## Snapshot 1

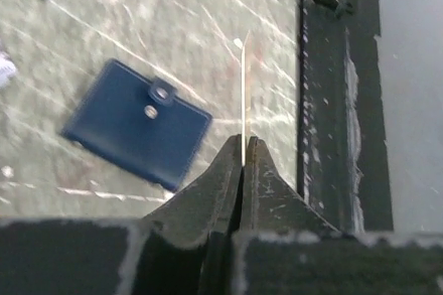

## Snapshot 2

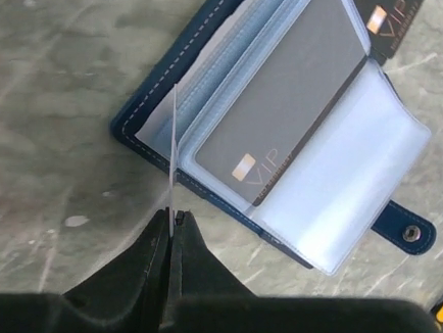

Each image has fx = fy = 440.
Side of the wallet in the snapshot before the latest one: left.
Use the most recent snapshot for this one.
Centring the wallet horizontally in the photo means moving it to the left.
